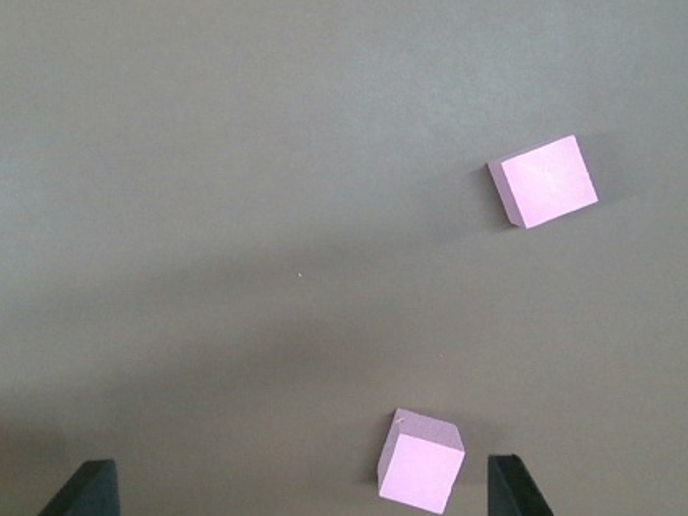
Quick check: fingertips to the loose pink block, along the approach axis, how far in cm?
35.9
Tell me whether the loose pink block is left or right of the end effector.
right
